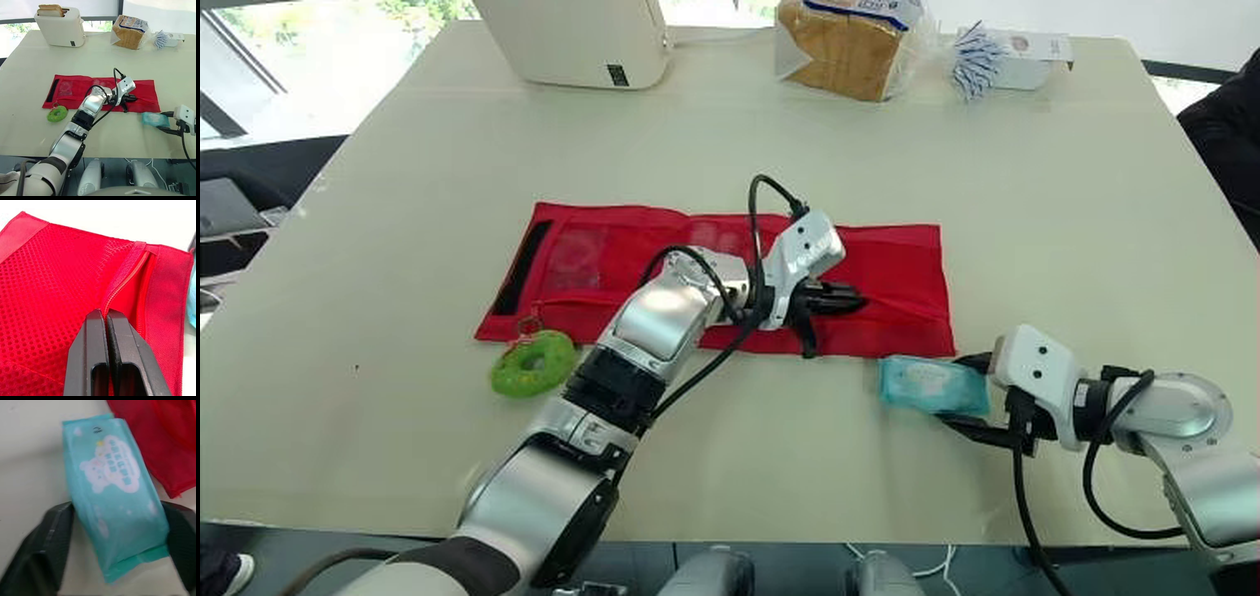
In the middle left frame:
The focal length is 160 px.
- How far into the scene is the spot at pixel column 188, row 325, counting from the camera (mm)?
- 127 mm
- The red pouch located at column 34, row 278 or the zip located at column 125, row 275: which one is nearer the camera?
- The zip
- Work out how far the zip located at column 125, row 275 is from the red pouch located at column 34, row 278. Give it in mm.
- 74 mm
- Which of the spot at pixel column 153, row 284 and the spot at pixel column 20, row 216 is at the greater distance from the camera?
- The spot at pixel column 20, row 216
